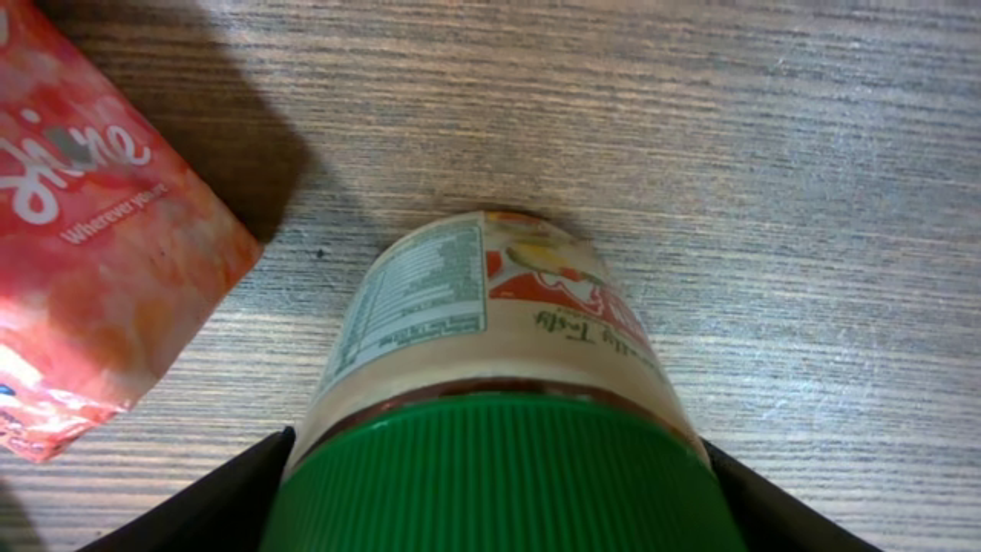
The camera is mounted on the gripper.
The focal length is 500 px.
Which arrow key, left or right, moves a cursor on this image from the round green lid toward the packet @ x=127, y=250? left
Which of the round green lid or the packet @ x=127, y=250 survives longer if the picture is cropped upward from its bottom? the packet
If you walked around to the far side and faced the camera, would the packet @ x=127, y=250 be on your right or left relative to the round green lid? right
